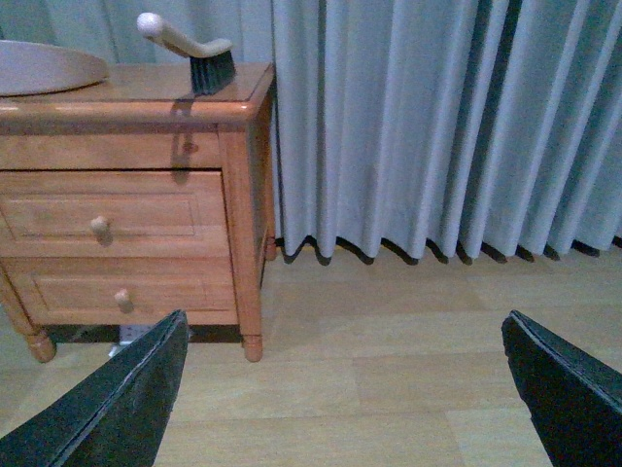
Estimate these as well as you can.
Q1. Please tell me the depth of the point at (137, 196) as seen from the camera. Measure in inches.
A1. 22 inches.

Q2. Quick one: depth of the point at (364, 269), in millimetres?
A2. 1072 millimetres.

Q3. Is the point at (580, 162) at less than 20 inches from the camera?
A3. No.

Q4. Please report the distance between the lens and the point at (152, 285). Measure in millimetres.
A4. 654 millimetres.

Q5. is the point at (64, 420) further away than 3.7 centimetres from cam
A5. Yes.

